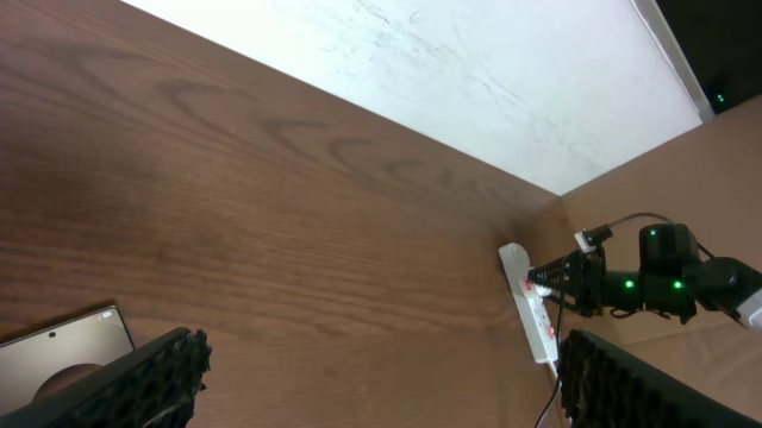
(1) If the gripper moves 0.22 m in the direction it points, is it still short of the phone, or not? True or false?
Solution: False
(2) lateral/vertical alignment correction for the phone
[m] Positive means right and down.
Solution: (-0.208, +0.114)
